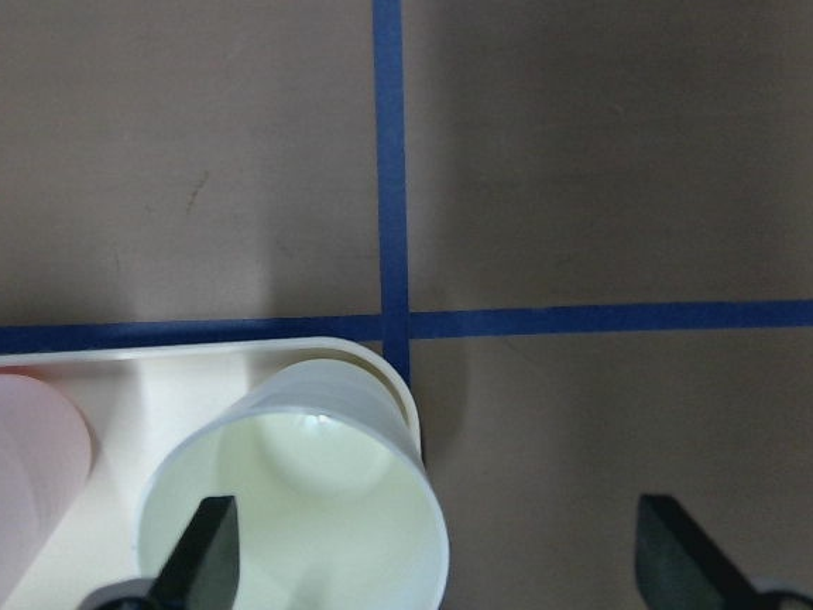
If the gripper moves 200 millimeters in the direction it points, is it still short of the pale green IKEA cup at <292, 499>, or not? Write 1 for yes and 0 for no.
0
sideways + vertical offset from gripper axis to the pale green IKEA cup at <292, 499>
Left: 2.0 inches, then down: 1.4 inches.
